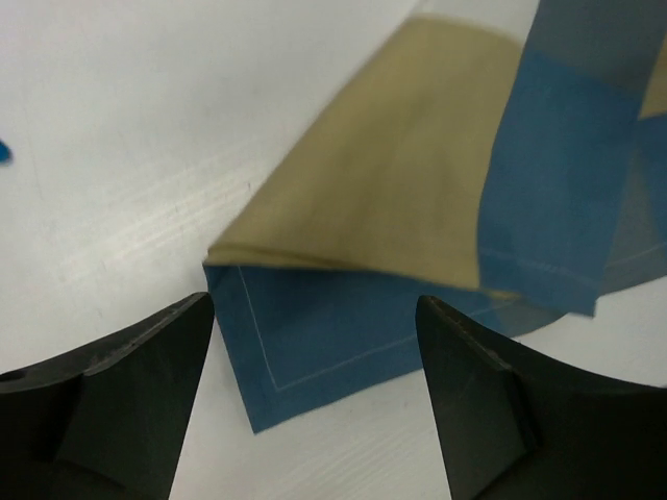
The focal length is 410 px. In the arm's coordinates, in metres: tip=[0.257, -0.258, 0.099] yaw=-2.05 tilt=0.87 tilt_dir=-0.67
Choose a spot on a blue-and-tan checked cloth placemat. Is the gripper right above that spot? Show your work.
Blue-and-tan checked cloth placemat: at (417, 208)
Where the gripper would land: (289, 283)
Gap right in the picture ≈ 0.072 m
Gap up in the picture ≈ 0.042 m
Picture right, in the arm's axes = (cos(yaw), sin(yaw)) = (cos(-2.05), sin(-2.05)) = (-0.461, -0.887)
Picture up, in the arm's axes = (-sin(yaw), cos(yaw)) = (0.887, -0.461)
Move = gap right · picture right + gap up · picture up = 0.072 · (-0.461, -0.887) + 0.042 · (0.887, -0.461) = (0.004, -0.083) m
Target = tip + move = (0.257, -0.258) + (0.004, -0.083) = (0.261, -0.341) m
Length of the move = √(0.004² + (-0.083)²) = 0.083 m
Lined up (within 0.02 m)? 0.083 ≥ 0.02, so no
